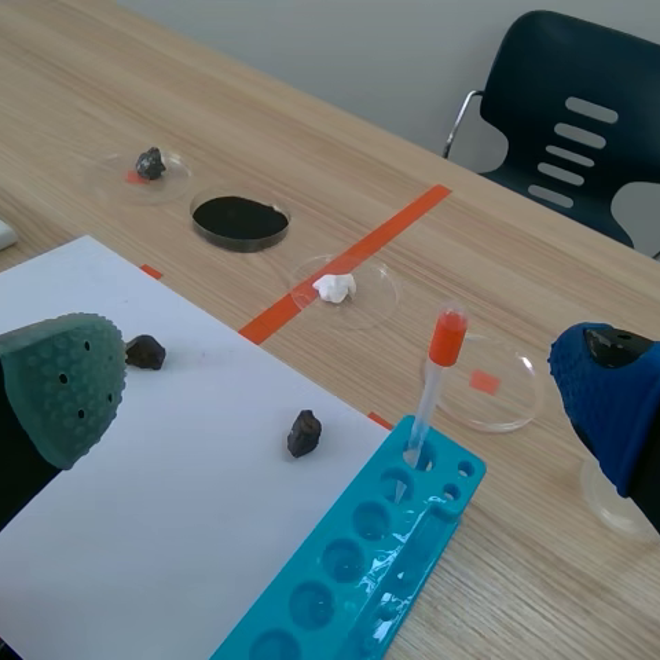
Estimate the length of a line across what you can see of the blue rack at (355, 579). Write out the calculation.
Physical span: about 5.3 cm
Opposite edges: (311, 532), (409, 610)
Span in the image = sqrt((409 - 311)^2 + (610 - 532)^2) = 125 px
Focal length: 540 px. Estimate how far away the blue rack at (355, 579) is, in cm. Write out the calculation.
Depth = focal length * physical span / span in the image = 540 * 5.3 / 125 = 22.9 cm
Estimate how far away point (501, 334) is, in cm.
45.5
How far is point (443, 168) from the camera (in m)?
0.642
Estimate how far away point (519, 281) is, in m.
0.514
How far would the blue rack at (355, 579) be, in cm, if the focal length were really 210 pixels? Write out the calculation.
Depth = focal length * physical span / span in the image = 210 * 5.3 / 125 = 8.9 cm
